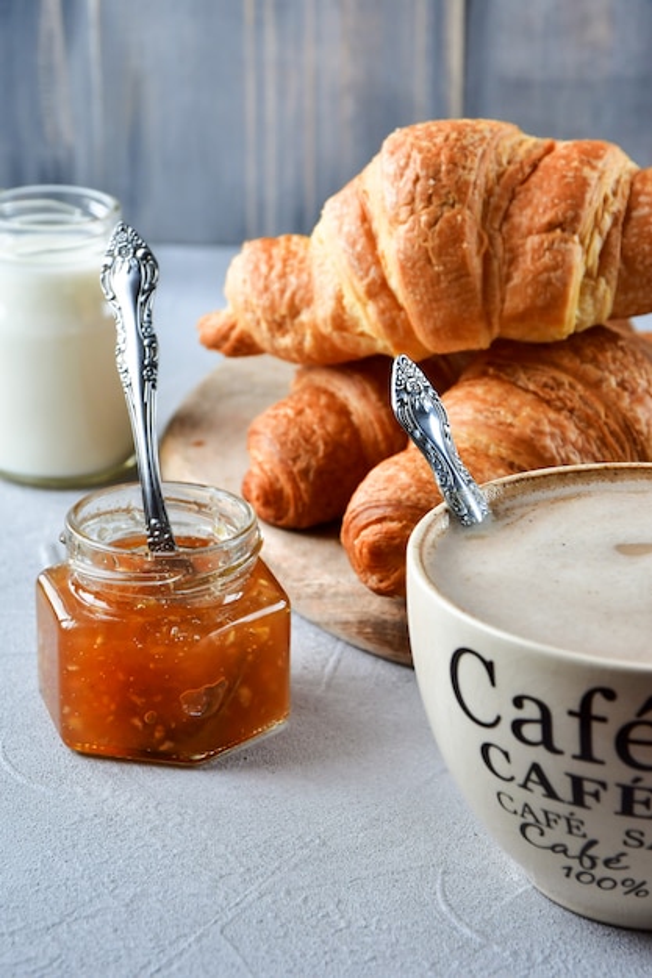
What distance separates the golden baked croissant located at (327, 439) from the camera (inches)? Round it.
Roughly 23 in
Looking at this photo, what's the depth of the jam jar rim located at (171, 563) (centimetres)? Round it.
Roughly 49 cm
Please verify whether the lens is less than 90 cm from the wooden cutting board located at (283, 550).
Yes
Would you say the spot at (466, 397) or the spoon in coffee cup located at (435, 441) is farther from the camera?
The spot at (466, 397)
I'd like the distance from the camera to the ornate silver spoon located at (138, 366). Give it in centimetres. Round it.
Roughly 50 cm
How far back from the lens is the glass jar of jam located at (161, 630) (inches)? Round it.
Roughly 19 in
